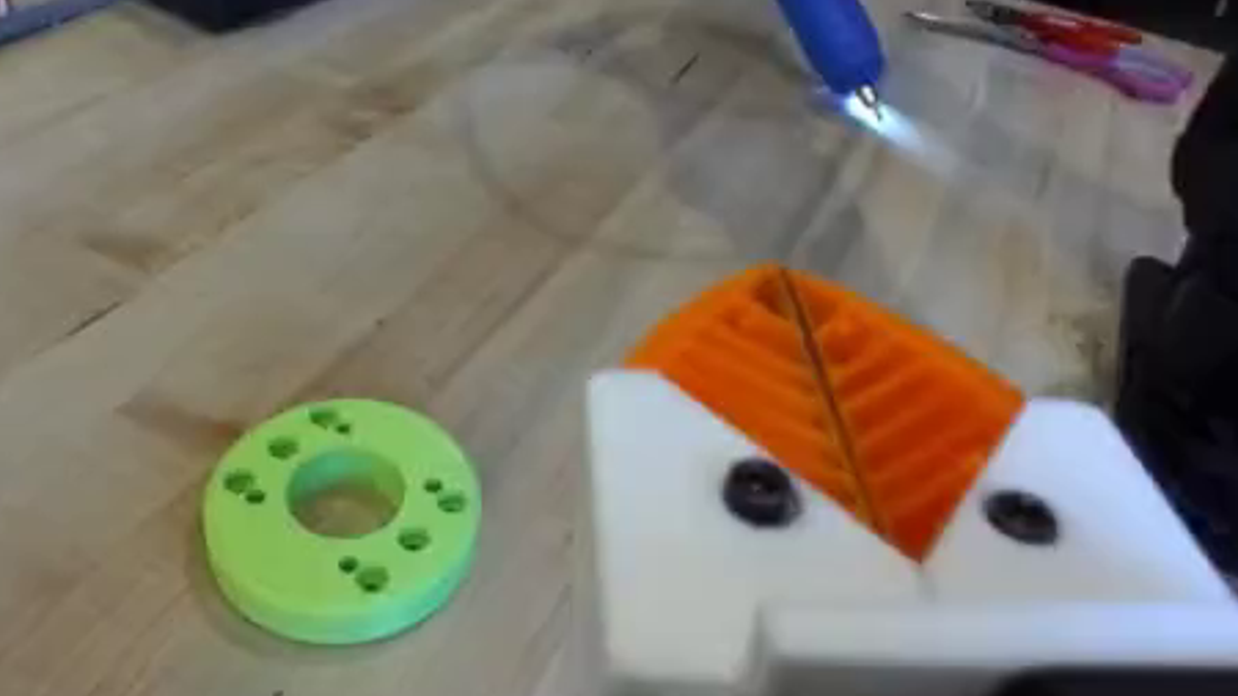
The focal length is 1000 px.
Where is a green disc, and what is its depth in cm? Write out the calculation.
Location: (342, 493)
Endpoints: (204, 521), (477, 521)
Apparent size = 477 - 204 = 273 px
Actual size ≈ 8.5 cm
Distance from the camera = focal length * actual size / apparent size = 1000 * 8.5 / 273 = 31.1 cm
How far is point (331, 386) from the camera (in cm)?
39.2
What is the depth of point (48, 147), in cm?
50.1
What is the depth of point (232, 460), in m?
0.333
